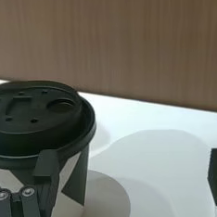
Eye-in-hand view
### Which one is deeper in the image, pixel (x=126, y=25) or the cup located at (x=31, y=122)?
pixel (x=126, y=25)

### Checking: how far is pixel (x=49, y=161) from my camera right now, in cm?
16.6 cm

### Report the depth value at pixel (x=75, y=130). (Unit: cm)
24.3 cm

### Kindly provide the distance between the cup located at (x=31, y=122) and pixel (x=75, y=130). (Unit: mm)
29 mm

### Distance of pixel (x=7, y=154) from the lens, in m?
0.227 m

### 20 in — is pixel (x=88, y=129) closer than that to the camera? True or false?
true

